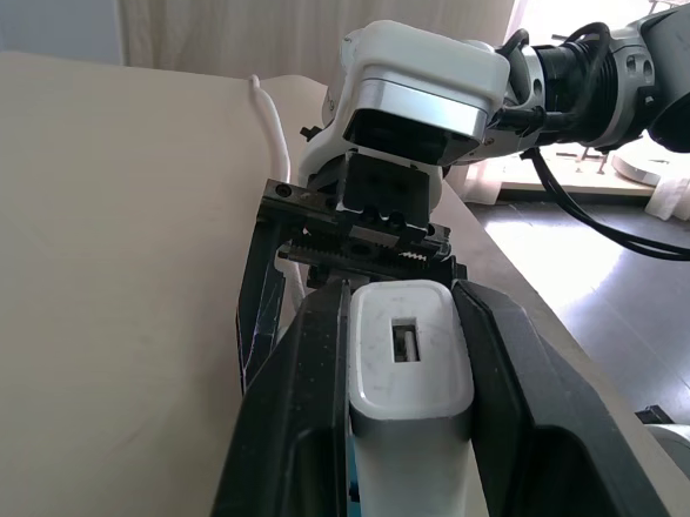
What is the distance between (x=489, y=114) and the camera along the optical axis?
0.14 metres

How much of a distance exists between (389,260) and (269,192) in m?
0.06

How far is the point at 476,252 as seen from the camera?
1.036ft

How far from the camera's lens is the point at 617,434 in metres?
0.06

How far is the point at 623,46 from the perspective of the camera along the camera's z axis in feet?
0.81

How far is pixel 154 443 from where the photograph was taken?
0.17m

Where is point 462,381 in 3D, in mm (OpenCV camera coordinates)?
(20, 21, 77)

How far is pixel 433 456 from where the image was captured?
79 mm

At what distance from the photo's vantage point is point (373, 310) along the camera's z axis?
91mm

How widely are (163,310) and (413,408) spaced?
184 mm

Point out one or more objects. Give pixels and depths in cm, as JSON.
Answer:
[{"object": "white charger", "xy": [408, 384], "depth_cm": 7.7}]

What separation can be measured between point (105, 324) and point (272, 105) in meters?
0.32

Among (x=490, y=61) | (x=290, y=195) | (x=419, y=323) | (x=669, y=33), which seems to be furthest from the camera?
(x=669, y=33)

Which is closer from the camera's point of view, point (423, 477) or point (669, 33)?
point (423, 477)

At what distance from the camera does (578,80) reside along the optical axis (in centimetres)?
24.9

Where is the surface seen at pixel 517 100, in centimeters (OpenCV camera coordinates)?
(9.3, -8.5, 24.6)

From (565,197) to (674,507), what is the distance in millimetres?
191

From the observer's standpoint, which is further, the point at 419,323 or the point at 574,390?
the point at 419,323
